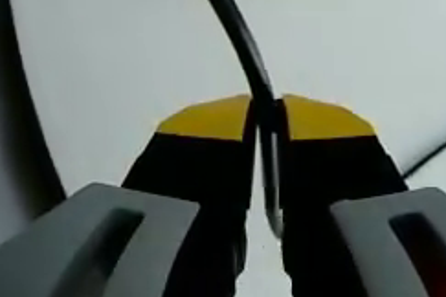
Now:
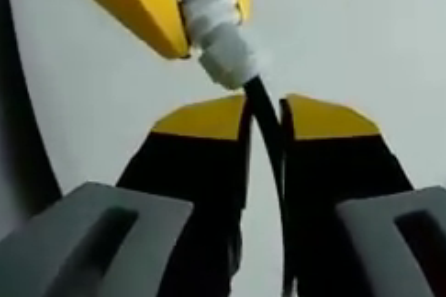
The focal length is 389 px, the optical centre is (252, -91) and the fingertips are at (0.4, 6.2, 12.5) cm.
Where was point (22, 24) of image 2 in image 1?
[17, 3]
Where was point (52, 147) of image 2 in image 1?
[51, 139]
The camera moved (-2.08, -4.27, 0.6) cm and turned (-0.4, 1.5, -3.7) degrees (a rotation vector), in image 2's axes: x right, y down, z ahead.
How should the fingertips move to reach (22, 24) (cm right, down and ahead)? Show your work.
Same point in image 1: (17, 3)
Lens distortion: too large to triangulate
Depth ≈ 27.1 cm
Right of the camera ≈ -19.0 cm
Down from the camera ≈ 9.5 cm
Offset = (right, down, depth) - fingertips = (-19.0, 9.5, 27.1) - (0.4, 6.2, 12.5) = (-19.4, 3.3, 14.6) cm
Between the fingers? no
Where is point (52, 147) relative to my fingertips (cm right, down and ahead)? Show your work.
Same point in image 1: (51, 139)
Lens distortion: too large to triangulate
Depth ≈ 20.9 cm
Right of the camera ≈ -14.1 cm
Down from the camera ≈ 16.8 cm
Offset = (right, down, depth) - fingertips = (-14.1, 16.8, 20.9) - (0.4, 6.2, 12.5) = (-14.5, 10.6, 8.4) cm
Between the fingers? no
